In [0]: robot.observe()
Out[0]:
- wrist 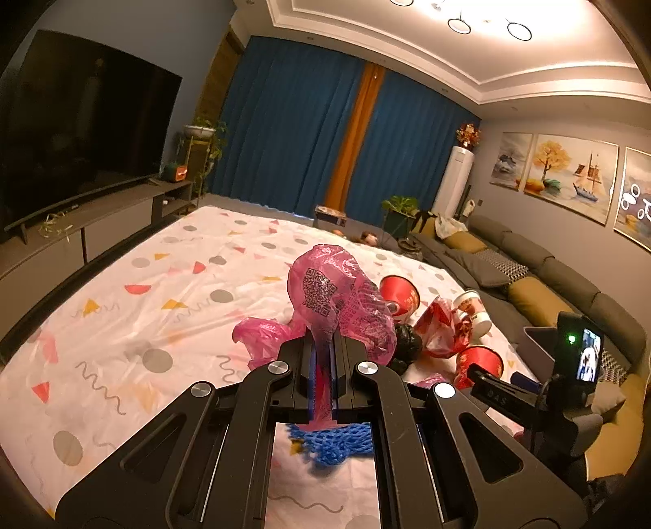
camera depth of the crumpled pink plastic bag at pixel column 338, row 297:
107 mm
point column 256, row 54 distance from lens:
2384 mm
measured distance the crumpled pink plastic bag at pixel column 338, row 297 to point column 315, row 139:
3214 mm
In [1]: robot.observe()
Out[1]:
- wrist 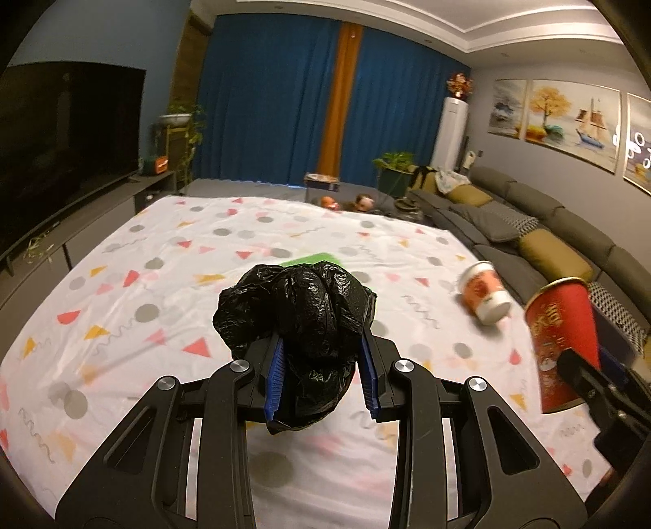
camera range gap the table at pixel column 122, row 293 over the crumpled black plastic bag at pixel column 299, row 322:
139 mm
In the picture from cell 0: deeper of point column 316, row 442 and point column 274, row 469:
point column 316, row 442
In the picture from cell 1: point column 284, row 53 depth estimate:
2215 mm
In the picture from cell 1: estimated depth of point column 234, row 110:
2520 mm
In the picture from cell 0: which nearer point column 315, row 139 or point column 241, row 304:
point column 241, row 304
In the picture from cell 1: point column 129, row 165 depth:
1289 mm
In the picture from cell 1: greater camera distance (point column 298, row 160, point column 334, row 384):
point column 298, row 160
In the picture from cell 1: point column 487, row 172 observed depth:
2186 mm
